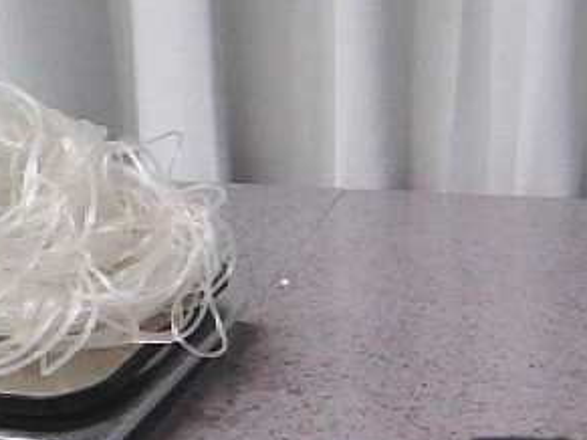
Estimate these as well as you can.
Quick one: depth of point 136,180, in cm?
~40.7cm

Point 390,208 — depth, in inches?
~27.0in

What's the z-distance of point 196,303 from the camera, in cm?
~41.2cm

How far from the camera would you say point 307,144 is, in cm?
~76.8cm

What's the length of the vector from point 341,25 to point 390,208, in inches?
~5.3in

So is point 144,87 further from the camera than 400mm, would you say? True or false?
True

